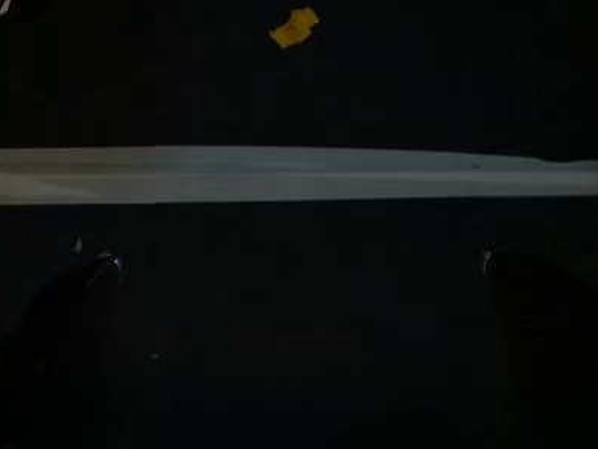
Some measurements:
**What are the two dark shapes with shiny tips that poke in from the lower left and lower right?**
They are the fingers of the gripper.

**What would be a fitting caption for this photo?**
A dim view between two gripper fingers of a dark surface crossed by a pale strip, with a small yellow piece beyond it.

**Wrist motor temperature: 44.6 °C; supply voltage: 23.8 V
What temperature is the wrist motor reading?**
The wrist motor reads 44.6 °C.

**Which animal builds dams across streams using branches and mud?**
The beaver

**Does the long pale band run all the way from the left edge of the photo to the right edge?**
Yes, it stretches across the whole photo.

**Tell me how far it is between pixel (17, 172) and the yellow scrap located at (295, 28). (in centimeters) Answer in JSON.**
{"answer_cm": 28.5}

**What's the depth of the yellow scrap located at (295, 28) in this frame in centimeters? Answer in JSON.**
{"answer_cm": 53.6}

**What's the depth of pixel (29, 215) in this frame in centimeters? Answer in JSON.**
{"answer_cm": 55.9}

